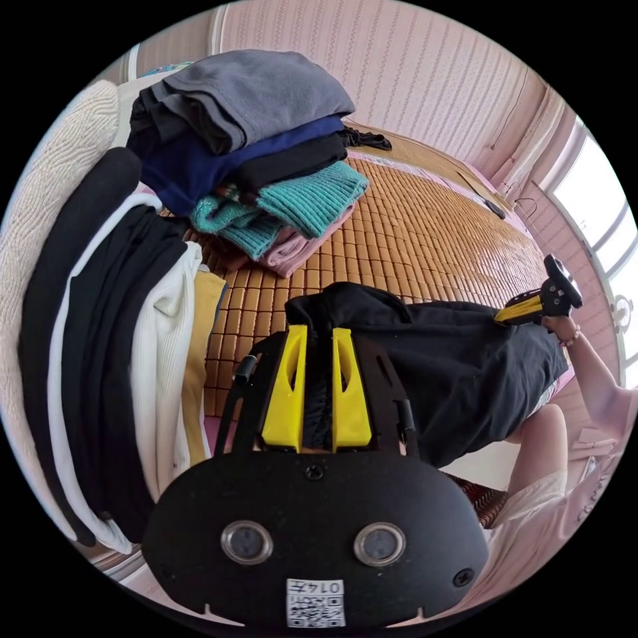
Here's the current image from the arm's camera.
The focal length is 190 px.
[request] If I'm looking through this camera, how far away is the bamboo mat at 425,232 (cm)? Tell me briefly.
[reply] The camera sees the bamboo mat at 425,232 at a depth of 40.8 cm.
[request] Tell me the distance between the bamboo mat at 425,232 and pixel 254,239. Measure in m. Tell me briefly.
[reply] The bamboo mat at 425,232 and pixel 254,239 sit about 0.423 m from each other.
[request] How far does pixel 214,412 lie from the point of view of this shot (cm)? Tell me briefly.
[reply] The range from the camera to pixel 214,412 is 21.7 cm.
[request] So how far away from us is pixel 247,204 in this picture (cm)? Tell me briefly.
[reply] Relative to the camera, pixel 247,204 sits at a depth of 17.3 cm.
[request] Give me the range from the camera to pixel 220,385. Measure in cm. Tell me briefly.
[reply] Measured from the camera, pixel 220,385 is 23.0 cm away.
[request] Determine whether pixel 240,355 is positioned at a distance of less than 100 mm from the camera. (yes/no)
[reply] no
